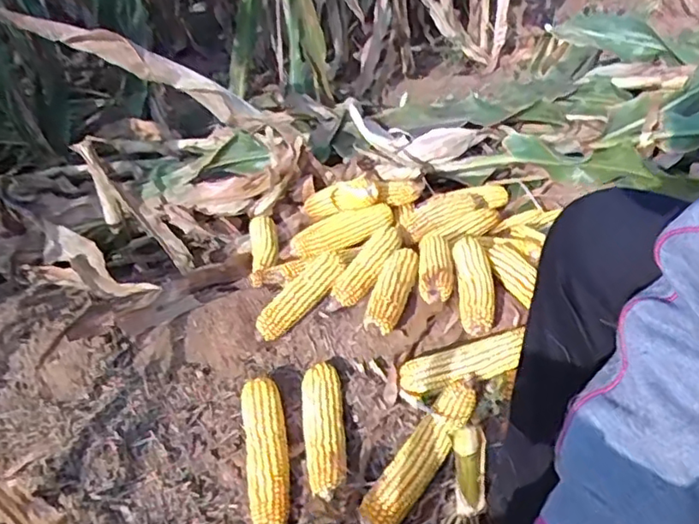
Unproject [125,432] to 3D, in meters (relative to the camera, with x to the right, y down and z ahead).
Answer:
(-0.329, 0.252, 0.933)

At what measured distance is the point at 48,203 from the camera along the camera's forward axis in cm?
150.7

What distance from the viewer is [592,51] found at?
165.1cm

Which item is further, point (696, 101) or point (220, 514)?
point (696, 101)

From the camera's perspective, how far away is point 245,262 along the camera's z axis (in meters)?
1.256

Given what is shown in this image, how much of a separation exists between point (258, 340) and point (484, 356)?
340 millimetres

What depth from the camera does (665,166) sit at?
1297 millimetres

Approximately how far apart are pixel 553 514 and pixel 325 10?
2.067m

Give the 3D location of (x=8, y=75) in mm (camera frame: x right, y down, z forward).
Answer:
(-1221, -670, 2301)

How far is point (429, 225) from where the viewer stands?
119.5 cm

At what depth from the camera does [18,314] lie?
1146mm

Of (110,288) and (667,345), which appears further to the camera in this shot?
(110,288)

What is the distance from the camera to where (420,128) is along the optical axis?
4.733 feet

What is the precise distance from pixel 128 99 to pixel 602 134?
4.606 ft

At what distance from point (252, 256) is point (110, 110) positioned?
3.349 ft

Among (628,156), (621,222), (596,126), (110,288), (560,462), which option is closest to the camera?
(560,462)

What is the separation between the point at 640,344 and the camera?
34.9 centimetres

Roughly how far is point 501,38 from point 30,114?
1.646 meters

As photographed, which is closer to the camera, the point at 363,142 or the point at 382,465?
the point at 382,465

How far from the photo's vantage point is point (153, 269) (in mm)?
1392

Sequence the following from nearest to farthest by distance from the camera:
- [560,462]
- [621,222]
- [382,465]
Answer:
[560,462] → [621,222] → [382,465]

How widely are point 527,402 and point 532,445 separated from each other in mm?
44

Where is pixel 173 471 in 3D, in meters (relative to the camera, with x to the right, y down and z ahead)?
(-0.247, 0.294, 0.886)
